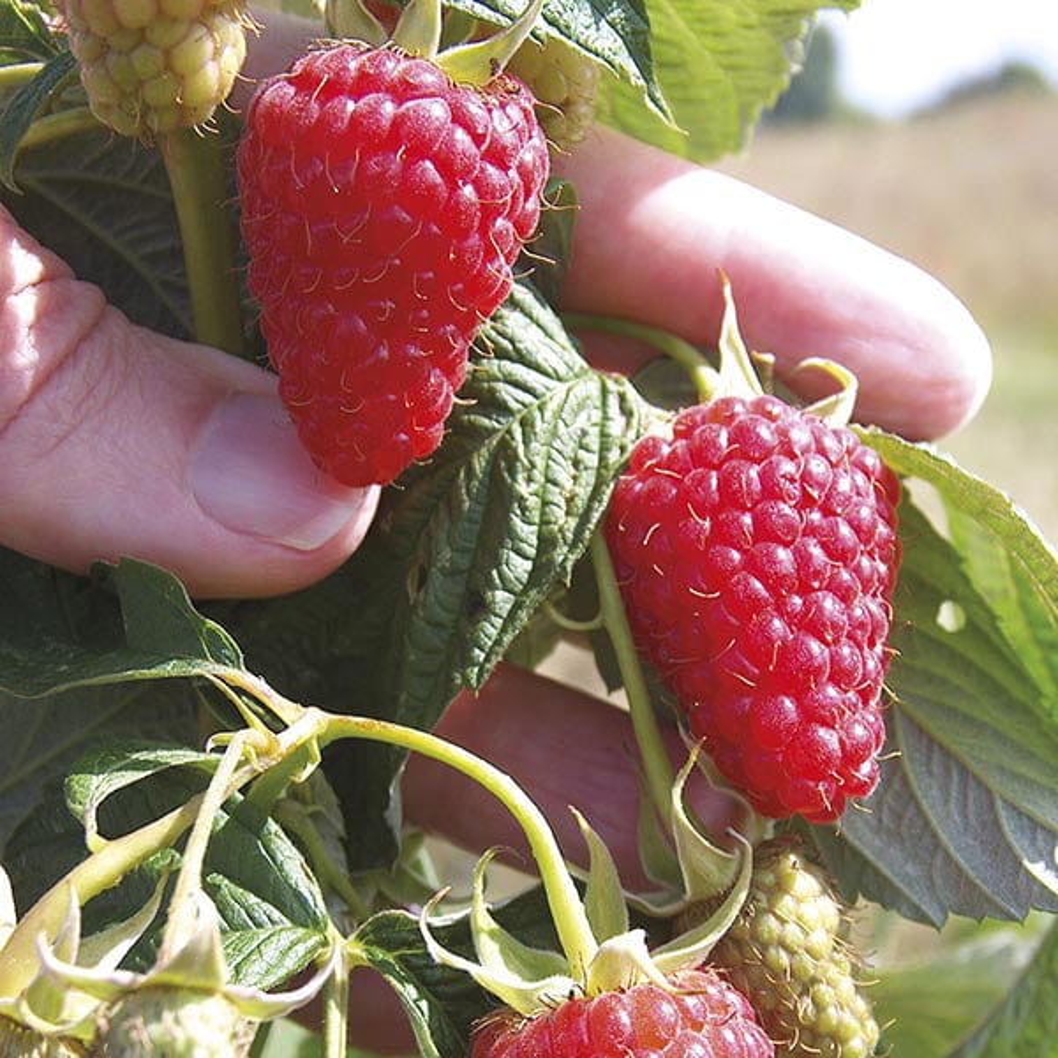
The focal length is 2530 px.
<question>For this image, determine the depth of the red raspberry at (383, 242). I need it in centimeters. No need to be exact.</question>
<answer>20cm</answer>
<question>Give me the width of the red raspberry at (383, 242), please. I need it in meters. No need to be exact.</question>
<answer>0.02m</answer>
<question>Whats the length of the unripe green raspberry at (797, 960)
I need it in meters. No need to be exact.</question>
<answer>0.02m</answer>
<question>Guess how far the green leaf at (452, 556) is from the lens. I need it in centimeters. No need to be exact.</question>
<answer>22cm</answer>
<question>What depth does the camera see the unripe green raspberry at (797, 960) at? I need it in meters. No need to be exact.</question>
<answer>0.21m</answer>
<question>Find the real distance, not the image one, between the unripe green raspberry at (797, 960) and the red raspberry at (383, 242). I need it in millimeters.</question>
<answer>68mm</answer>
